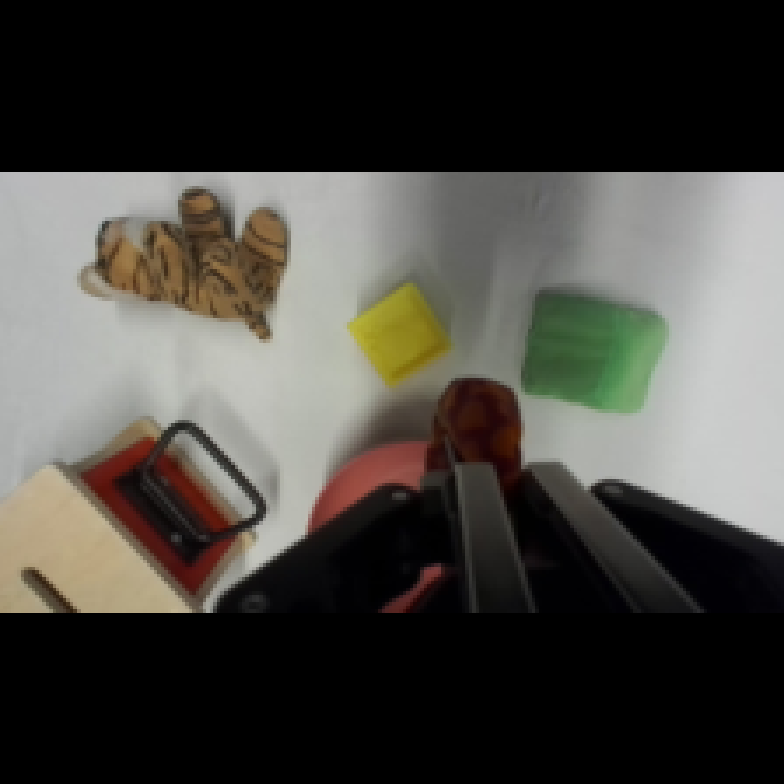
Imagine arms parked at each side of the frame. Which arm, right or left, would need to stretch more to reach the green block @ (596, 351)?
left
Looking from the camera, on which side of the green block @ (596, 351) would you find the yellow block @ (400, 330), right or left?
left
